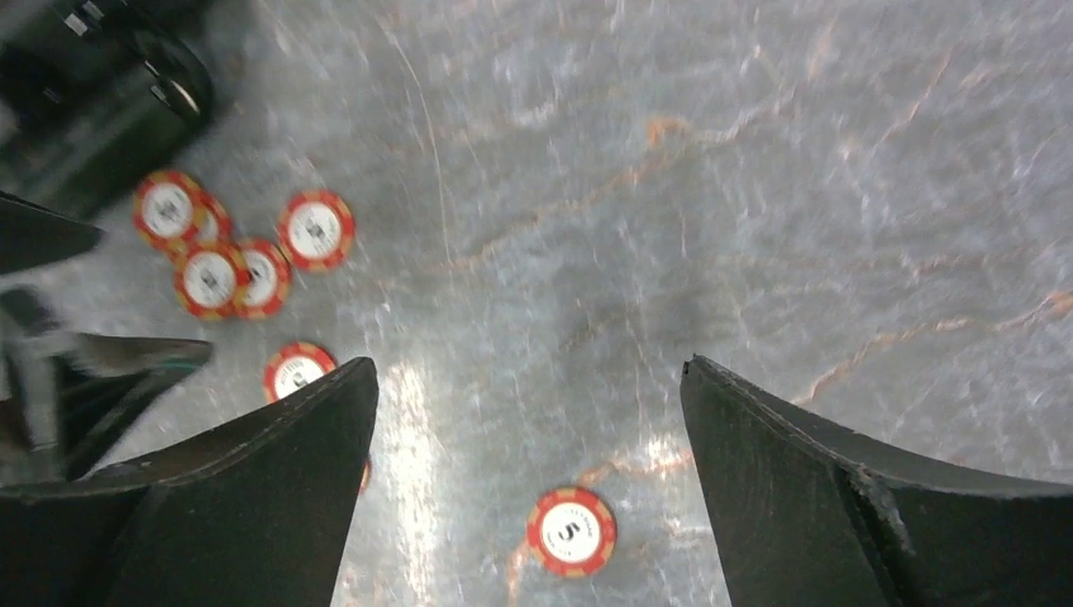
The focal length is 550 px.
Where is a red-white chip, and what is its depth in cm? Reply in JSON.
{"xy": [300, 363], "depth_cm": 26.6}
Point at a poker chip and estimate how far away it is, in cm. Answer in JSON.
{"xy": [571, 534], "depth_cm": 24.8}
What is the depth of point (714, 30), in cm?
24.6
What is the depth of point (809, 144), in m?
0.24
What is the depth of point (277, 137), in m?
0.27
